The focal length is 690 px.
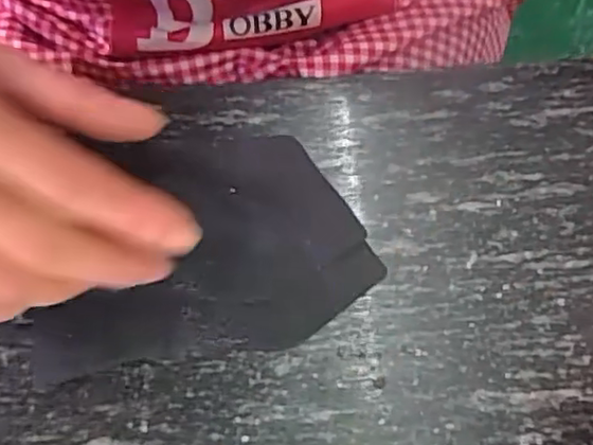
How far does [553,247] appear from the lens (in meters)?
0.273

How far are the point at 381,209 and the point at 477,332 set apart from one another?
5.9 cm

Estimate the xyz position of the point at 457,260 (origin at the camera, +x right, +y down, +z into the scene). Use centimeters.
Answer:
(6.2, 1.5, 27.0)

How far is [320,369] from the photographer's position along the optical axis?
257 millimetres

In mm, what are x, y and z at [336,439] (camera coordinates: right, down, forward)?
(14, 78, 251)

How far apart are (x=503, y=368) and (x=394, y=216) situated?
0.228 ft

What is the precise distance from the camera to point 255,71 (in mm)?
407

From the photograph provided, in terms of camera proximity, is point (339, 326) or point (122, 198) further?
point (339, 326)

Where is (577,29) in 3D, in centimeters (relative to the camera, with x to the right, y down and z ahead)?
(48.4, -33.3, 121.1)

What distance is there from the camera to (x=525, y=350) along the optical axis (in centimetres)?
26.2

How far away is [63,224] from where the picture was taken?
20.7 cm

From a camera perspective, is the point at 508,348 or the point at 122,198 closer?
the point at 122,198

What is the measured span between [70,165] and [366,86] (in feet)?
0.436

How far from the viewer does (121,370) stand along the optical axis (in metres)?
0.252

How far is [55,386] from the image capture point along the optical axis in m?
0.250

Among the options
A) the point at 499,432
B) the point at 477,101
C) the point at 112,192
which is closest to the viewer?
the point at 112,192

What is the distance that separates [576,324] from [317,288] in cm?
9.9

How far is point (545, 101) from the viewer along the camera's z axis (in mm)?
289

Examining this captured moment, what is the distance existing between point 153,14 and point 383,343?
25.8 centimetres

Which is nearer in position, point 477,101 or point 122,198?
point 122,198

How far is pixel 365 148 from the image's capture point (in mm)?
281

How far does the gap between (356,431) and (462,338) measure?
0.173 ft

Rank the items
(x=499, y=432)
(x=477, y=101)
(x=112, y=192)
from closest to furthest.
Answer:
(x=112, y=192) → (x=499, y=432) → (x=477, y=101)
